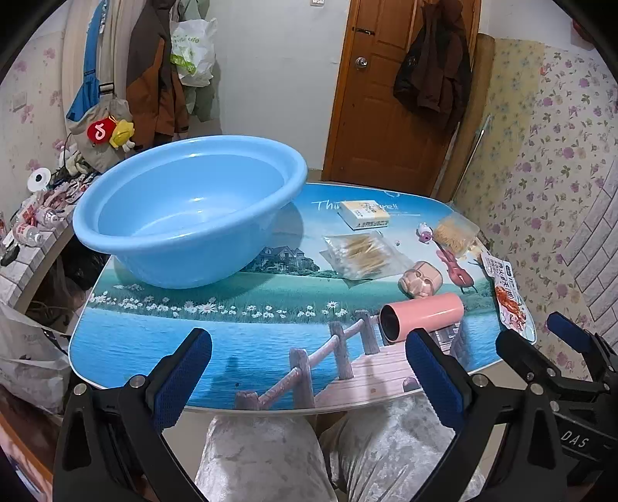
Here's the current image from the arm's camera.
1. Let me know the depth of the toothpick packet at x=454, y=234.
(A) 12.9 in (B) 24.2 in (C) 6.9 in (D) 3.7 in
A
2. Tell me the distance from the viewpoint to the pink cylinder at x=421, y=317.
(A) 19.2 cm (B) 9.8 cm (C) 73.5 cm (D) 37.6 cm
A
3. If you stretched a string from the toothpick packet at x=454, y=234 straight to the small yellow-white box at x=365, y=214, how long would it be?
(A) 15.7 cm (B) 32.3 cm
A
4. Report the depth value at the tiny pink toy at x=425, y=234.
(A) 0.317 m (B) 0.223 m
A
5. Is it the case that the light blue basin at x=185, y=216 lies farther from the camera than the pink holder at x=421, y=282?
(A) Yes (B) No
A
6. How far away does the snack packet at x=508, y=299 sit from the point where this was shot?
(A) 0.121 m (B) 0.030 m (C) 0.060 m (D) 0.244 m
D
